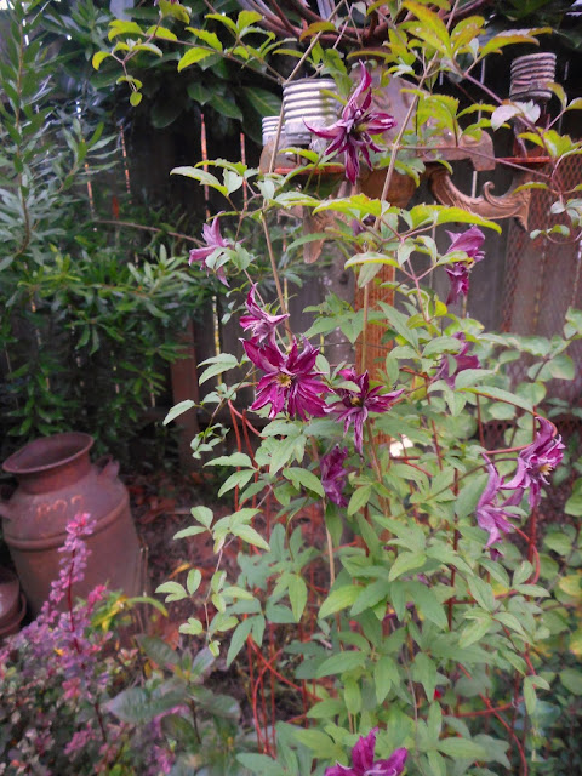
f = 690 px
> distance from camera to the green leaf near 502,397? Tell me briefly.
Estimated at 76.1 cm.
